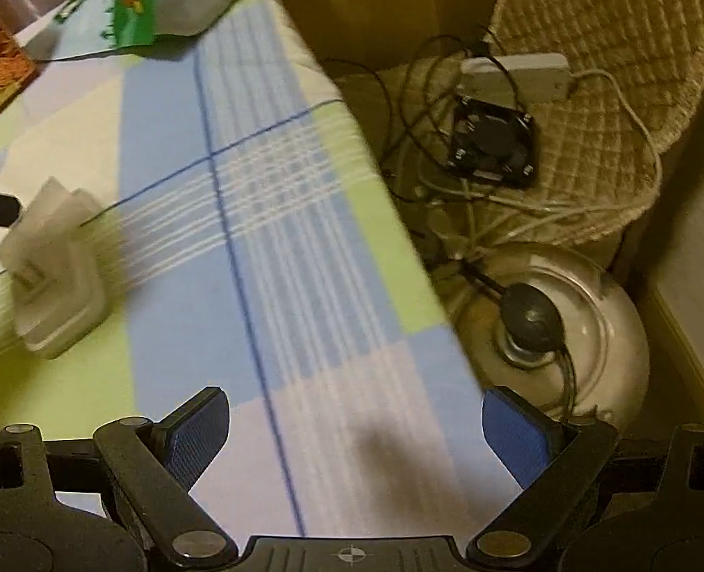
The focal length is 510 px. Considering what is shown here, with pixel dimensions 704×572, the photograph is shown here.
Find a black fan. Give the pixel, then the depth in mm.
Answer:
(492, 141), 649 mm

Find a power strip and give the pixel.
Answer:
(520, 71)

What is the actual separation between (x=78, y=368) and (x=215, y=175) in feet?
0.501

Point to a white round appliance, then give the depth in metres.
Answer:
(561, 339), 0.348 metres

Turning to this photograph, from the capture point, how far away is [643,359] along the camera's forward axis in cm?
37.8

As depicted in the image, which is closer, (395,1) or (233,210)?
(233,210)

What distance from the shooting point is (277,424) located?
9.52 inches

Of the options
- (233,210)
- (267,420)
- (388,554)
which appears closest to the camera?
(388,554)

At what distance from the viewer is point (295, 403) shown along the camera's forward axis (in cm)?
24.5

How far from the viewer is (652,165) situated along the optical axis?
21.16 inches

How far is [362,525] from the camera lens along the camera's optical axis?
8.32 inches

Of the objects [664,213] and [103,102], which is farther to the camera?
[664,213]

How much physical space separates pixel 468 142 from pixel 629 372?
1.269 feet

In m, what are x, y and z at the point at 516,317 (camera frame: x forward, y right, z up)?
(0.351, 0.115, -0.023)

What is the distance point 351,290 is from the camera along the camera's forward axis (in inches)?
10.45

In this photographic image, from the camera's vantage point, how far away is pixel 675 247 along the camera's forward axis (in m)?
0.740

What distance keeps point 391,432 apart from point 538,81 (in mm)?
614

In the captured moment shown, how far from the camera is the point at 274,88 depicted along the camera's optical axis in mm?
356

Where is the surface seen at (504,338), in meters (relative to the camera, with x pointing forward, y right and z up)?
(0.369, 0.112, -0.039)

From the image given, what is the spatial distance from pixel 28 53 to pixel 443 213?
573mm
